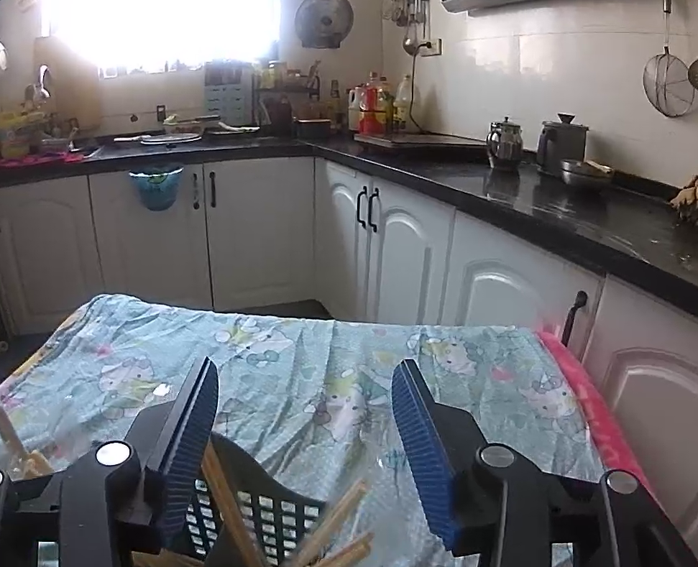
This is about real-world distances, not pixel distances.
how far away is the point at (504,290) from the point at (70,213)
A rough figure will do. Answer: about 136 centimetres
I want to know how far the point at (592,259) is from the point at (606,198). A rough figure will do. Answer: about 39 centimetres
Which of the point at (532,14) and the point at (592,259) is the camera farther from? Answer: the point at (532,14)
